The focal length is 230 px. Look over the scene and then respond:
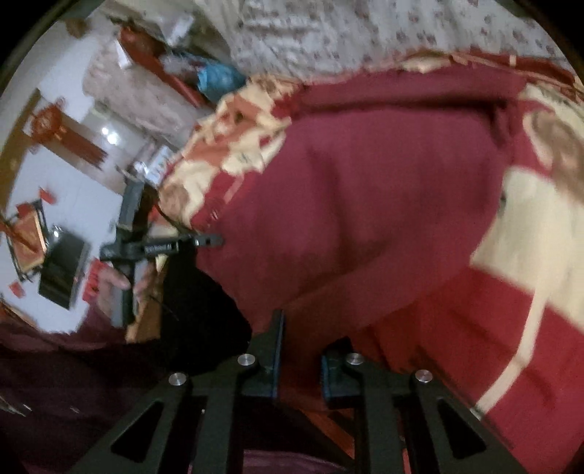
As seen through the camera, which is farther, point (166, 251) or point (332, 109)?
point (332, 109)

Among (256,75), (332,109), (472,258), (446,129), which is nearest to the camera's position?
(472,258)

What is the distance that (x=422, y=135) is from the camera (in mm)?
171

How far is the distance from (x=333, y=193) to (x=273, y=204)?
0.092 metres

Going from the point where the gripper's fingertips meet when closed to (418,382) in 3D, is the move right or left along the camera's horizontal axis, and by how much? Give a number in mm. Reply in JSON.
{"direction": "right", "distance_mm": 42}

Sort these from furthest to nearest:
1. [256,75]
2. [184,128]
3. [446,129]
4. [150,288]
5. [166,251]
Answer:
[184,128], [256,75], [150,288], [166,251], [446,129]

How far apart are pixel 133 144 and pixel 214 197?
62.08 inches

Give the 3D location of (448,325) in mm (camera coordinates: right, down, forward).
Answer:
(97, 43, 113)

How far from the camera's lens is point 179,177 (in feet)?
1.894

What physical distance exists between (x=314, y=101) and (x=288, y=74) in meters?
0.356

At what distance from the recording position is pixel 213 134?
0.585 m

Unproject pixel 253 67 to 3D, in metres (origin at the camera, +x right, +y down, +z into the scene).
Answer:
(-0.162, -0.757, 0.645)

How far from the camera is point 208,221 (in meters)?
0.462

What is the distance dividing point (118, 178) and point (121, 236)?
1808 millimetres

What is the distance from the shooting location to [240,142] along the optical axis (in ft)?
1.744

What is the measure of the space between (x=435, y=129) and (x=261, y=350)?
236 millimetres

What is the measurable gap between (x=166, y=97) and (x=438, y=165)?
165.6cm

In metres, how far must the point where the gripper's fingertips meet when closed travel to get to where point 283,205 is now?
0.168

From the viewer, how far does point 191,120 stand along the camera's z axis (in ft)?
4.024

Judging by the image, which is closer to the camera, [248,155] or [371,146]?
[371,146]

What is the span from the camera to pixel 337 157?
23.3 cm

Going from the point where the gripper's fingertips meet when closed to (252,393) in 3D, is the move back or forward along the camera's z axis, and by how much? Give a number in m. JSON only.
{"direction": "back", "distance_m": 0.064}

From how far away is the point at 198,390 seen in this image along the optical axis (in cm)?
6.4

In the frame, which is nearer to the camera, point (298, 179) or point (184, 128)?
point (298, 179)

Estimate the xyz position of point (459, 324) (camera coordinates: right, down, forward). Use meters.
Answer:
(0.103, 0.041, 0.108)

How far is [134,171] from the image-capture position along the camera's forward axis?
122.9 centimetres

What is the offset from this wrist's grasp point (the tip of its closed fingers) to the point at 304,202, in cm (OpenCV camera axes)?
(1.1, -9.6, 11.0)
